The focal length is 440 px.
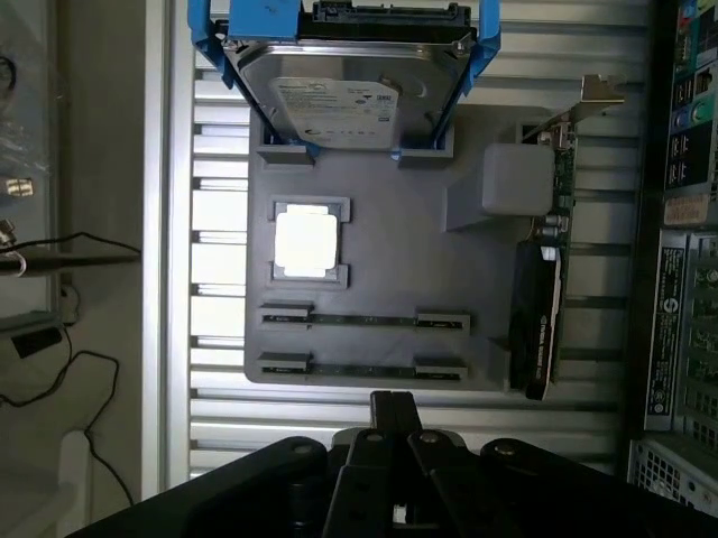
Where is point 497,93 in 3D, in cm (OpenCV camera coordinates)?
(10.1, -13.1, 31.8)

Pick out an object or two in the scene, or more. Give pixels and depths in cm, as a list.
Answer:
- hard drive (337, 101): 22.0 cm
- square processor (306, 241): 30.5 cm
- ram (361, 370): 32.1 cm
- table (213, 404): 33.5 cm
- expansion card (537, 303): 24.9 cm
- grey tray (383, 270): 31.8 cm

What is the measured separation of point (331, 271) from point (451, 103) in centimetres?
13.8

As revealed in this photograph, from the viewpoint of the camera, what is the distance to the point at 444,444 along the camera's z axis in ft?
0.347

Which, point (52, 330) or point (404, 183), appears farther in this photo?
point (52, 330)

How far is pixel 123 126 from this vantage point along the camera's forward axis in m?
1.122

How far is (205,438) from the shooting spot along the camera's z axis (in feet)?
1.102

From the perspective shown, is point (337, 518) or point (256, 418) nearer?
point (337, 518)

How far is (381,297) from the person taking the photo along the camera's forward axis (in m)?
0.319

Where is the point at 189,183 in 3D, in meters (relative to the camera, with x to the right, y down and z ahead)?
(-0.125, -0.068, 0.327)

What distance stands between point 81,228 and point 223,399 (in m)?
1.042

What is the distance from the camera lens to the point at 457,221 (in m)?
0.273

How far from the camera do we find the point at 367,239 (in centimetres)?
31.8

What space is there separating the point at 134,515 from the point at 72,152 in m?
1.311

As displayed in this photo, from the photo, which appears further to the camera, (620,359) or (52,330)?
(52,330)

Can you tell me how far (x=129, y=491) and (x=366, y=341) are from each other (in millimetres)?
1221

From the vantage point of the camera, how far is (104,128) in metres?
1.122

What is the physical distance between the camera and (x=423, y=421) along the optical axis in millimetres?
329
